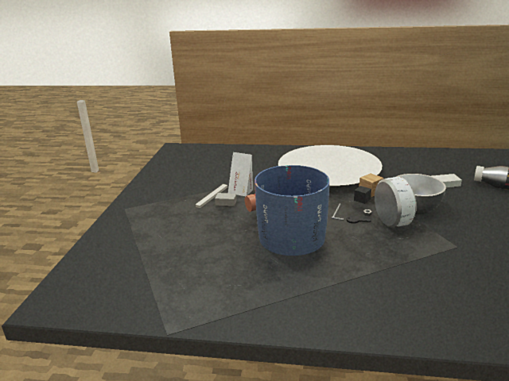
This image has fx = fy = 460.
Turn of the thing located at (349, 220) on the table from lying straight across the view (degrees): 21 degrees
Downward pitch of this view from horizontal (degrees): 26 degrees
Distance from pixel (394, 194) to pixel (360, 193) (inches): 4.9 inches
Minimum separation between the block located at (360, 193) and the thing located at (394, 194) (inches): 1.6 inches
